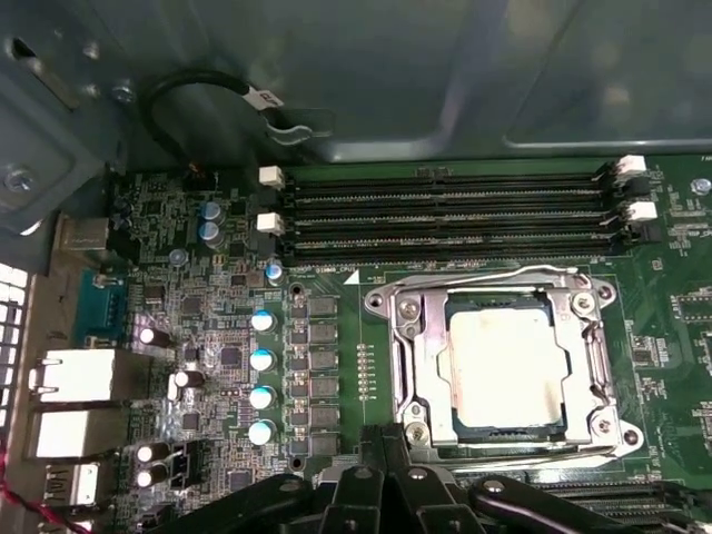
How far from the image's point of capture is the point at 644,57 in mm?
142

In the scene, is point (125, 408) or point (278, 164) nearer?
point (125, 408)

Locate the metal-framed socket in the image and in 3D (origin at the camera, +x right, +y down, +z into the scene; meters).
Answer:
(408, 335), at (0.021, 0.025, 0.174)

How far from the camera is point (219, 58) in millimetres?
139

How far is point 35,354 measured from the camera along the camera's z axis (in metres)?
0.145

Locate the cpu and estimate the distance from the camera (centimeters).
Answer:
(500,358), 16.7 centimeters

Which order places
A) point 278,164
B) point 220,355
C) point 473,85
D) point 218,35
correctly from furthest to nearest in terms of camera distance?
point 278,164, point 220,355, point 473,85, point 218,35

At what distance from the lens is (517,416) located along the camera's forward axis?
16.2 cm

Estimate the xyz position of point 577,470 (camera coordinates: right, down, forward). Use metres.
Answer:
(0.083, 0.073, 0.163)

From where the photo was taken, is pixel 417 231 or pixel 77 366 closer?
pixel 77 366

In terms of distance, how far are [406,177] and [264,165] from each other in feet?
0.210

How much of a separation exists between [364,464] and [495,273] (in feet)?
0.315

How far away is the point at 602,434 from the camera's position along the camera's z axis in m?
0.161

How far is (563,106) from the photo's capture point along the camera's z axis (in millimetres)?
166

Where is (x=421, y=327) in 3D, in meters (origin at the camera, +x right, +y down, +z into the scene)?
(0.026, 0.021, 0.174)

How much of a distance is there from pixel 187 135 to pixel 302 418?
11.9 cm

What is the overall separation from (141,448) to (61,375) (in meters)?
0.038

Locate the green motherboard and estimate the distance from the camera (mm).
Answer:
(335, 335), 174 mm

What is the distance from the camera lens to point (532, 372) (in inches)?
6.53

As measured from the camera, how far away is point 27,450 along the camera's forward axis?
139mm
